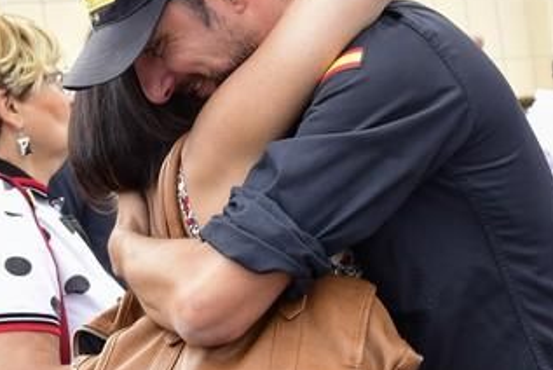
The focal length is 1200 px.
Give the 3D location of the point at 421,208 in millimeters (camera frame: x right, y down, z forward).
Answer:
(211, 34, 1732)

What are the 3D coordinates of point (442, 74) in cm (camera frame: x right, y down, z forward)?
(23, -16, 168)

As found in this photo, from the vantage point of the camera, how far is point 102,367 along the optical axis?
1.72 m

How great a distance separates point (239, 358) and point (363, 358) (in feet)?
0.56

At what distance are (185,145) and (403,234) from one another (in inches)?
13.5

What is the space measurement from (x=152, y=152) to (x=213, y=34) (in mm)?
278

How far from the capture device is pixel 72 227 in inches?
106

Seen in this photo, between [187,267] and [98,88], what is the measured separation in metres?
0.42

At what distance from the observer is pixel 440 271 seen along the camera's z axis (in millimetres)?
1727

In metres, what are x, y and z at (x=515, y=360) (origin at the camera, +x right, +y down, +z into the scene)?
(0.35, 0.26, 1.75)

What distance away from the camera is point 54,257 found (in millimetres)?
2536

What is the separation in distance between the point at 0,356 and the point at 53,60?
761mm

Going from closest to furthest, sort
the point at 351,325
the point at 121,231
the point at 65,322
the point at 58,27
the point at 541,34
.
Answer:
the point at 351,325, the point at 121,231, the point at 65,322, the point at 58,27, the point at 541,34

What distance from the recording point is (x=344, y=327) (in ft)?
5.19

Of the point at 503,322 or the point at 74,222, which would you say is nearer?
the point at 503,322

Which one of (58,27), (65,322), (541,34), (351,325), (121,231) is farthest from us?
(541,34)

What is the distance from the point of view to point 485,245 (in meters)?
1.73

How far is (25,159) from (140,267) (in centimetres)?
102

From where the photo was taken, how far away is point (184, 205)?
1766 millimetres

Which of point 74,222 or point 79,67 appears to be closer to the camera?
point 79,67

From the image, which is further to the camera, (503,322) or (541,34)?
(541,34)

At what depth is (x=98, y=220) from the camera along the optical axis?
337 cm

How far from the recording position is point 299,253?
1.57 meters
